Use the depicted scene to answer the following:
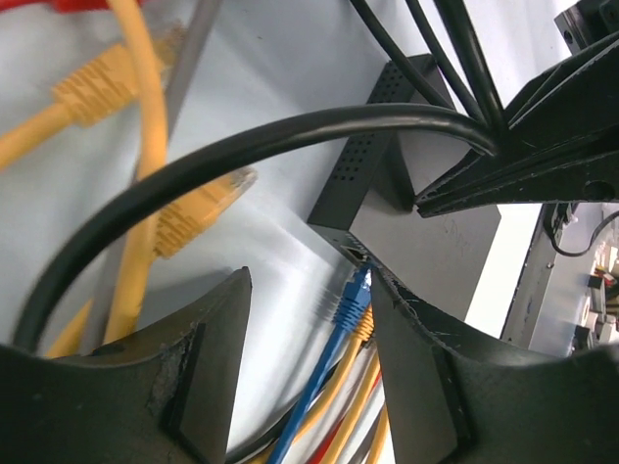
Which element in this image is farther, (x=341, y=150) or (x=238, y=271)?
(x=341, y=150)

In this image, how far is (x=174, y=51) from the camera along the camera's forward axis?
0.116 meters

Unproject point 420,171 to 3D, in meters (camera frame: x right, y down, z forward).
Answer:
(0.057, -0.032, 0.201)

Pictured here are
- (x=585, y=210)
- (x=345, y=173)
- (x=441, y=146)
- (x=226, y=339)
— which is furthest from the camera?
(x=585, y=210)

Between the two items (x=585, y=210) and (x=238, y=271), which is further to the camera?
(x=585, y=210)

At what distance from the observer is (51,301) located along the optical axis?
82 mm

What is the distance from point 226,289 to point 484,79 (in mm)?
96

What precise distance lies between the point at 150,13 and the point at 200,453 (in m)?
0.123

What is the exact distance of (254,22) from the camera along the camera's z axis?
146mm

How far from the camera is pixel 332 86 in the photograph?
0.182 metres

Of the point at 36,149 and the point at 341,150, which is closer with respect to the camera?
the point at 36,149

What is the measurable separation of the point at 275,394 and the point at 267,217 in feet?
0.280

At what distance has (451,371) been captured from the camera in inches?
2.59

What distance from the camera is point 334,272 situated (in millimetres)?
203

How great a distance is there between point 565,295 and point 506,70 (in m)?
0.484

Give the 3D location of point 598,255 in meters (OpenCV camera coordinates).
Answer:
(0.650, 0.054, 0.868)

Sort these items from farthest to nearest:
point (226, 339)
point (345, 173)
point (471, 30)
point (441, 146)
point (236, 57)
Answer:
point (441, 146) > point (345, 173) > point (236, 57) > point (226, 339) > point (471, 30)

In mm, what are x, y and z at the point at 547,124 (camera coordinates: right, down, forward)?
(81, -37, 131)

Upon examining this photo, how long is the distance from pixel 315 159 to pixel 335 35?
0.057 m

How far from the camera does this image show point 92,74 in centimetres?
10.1

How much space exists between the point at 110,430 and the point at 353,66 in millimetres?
179

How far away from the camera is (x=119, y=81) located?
0.344 feet

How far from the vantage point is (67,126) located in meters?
0.106
